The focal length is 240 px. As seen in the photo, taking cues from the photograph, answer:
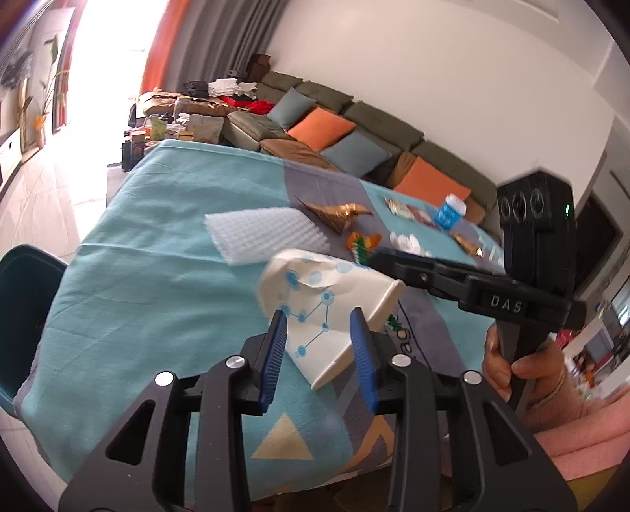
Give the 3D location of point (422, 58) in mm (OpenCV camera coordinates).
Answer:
(843, -1600, 1375)

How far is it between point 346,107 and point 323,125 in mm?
396

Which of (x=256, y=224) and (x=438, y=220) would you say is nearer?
(x=256, y=224)

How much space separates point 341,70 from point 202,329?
2.617m

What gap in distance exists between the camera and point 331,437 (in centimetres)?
12.3

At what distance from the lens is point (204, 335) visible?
0.473ft

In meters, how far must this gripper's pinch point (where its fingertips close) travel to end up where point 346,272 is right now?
0.030

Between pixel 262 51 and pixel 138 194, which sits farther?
pixel 262 51

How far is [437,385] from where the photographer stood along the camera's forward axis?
0.065 meters

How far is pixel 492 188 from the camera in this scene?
127.7cm

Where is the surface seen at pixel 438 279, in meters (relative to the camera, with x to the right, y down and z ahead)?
(0.070, 0.016, 0.132)

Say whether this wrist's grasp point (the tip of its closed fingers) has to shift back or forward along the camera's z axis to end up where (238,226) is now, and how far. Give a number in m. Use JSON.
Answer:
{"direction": "forward", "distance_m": 0.081}

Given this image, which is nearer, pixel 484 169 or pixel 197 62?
pixel 484 169

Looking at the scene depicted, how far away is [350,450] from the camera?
118mm

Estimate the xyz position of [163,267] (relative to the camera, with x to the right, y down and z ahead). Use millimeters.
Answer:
(-125, 11, 165)

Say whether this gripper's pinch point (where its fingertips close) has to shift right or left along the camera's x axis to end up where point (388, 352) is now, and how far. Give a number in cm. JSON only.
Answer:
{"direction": "right", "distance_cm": 2.6}

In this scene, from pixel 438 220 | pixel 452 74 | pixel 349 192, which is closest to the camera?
pixel 349 192

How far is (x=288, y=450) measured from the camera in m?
0.108

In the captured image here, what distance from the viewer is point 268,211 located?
0.823ft

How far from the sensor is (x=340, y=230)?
1.029 feet

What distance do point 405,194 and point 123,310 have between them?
148.0 cm

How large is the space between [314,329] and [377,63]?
93.91 inches

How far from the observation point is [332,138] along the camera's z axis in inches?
66.65

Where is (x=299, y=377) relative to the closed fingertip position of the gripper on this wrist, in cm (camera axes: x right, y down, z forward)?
(-1.4, 5.1, 2.1)

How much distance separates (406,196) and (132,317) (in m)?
0.577

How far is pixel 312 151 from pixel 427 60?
50.48 inches

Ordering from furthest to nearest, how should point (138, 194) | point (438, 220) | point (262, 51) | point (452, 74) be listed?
point (262, 51)
point (452, 74)
point (438, 220)
point (138, 194)
